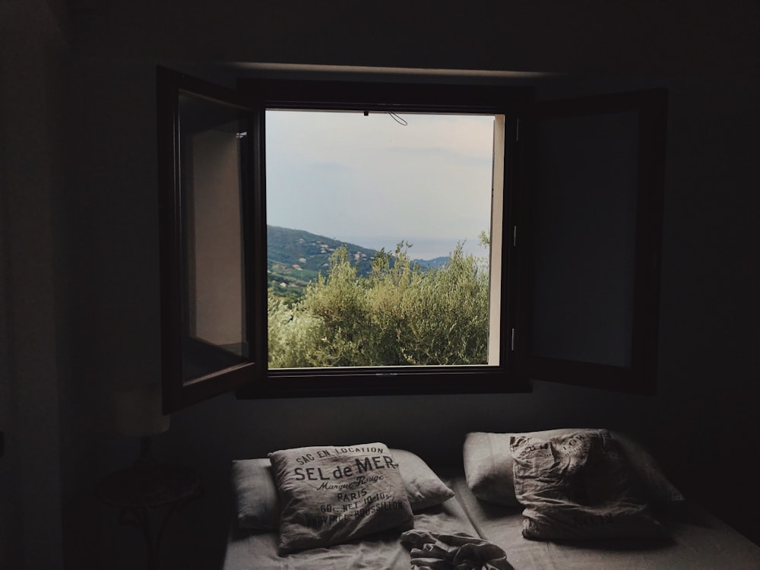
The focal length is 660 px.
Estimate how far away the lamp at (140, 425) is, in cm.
261.5
